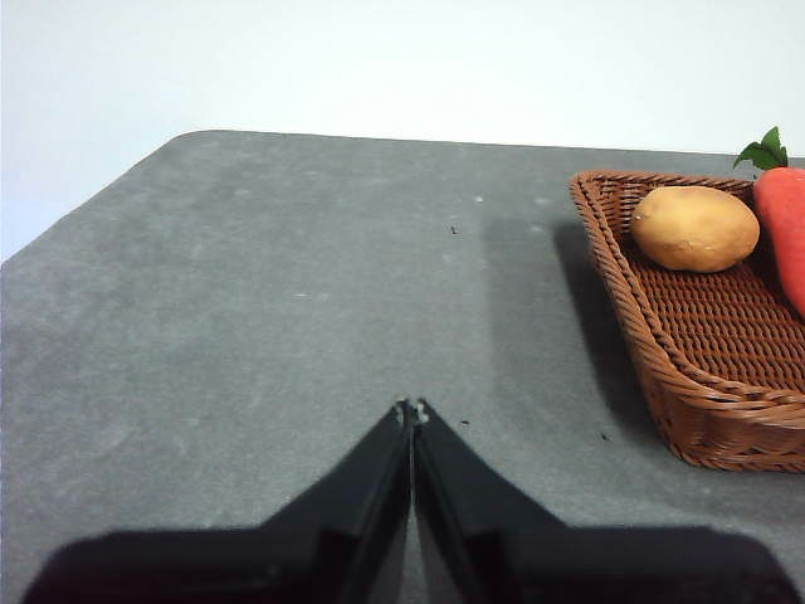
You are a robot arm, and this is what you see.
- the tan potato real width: 6.1 centimeters
